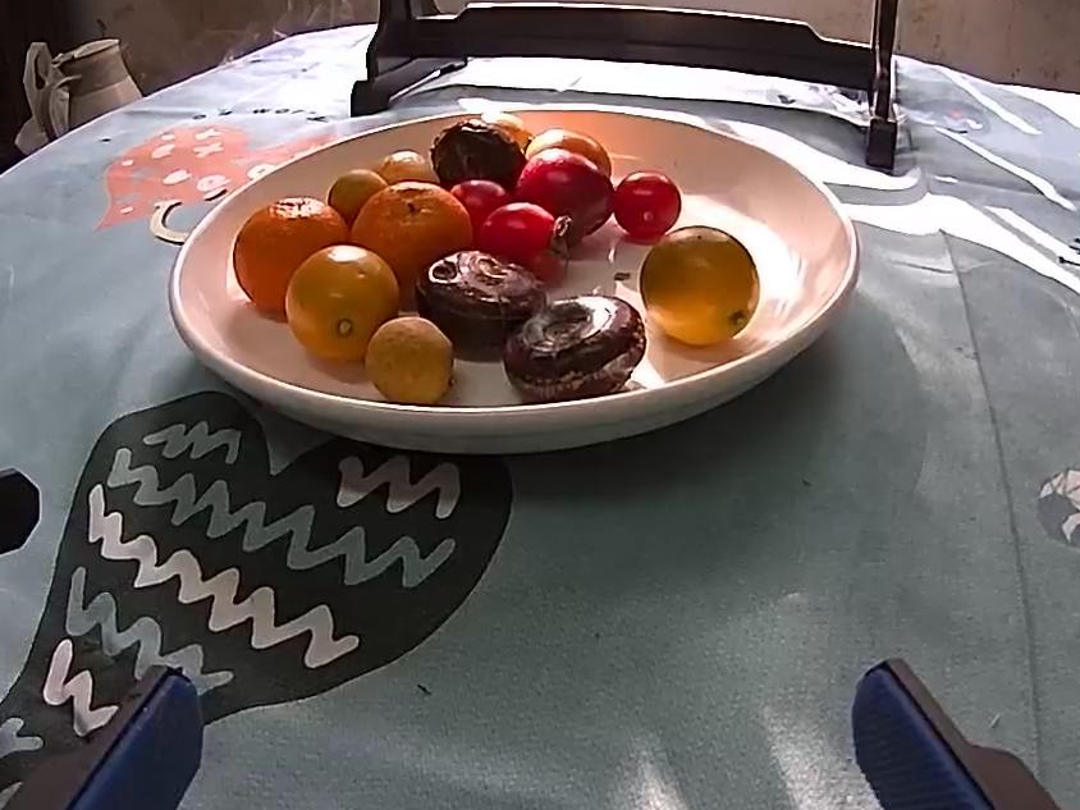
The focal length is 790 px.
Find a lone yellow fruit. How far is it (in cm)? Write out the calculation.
Pixel: (700, 285)
Edges: (681, 230), (719, 345)
Size in pixels = sqrt((719 - 681)^2 + (345 - 230)^2) = 121 px
Actual size: about 3.9 cm
Depth = focal length * actual size / size in pixels = 790 * 3.9 / 121 = 25.5 cm
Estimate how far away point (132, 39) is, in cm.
131.8
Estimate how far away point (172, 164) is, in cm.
43.5
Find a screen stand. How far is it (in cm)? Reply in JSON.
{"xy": [634, 49], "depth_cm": 48.8}
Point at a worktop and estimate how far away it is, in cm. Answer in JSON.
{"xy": [672, 637], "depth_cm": 17.8}
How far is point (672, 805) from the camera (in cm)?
14.5
